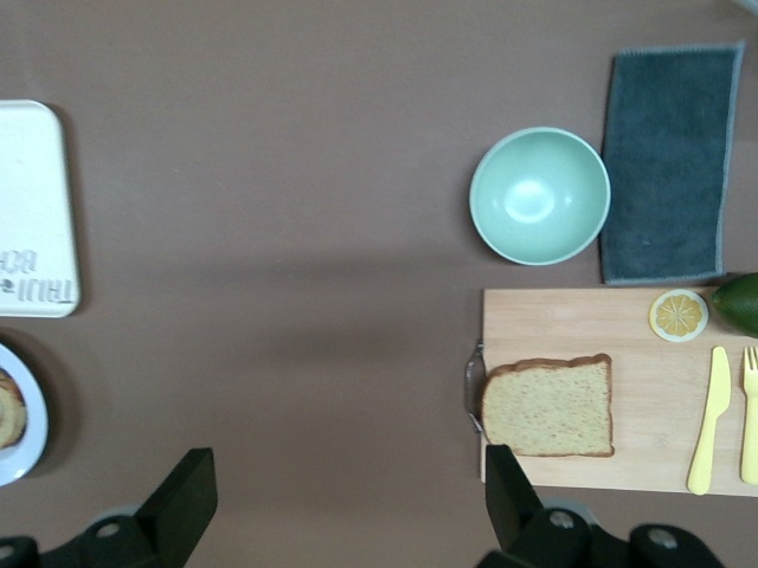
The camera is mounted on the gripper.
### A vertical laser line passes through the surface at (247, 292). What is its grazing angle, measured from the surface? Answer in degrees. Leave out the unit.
90

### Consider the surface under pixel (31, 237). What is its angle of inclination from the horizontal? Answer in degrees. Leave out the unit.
1

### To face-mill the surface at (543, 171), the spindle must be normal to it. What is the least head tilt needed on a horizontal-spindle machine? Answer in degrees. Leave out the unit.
67

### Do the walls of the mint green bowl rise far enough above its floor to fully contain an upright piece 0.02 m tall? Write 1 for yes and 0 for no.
1

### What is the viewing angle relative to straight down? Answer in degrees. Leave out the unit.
12

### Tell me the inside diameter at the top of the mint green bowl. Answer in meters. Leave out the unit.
0.13

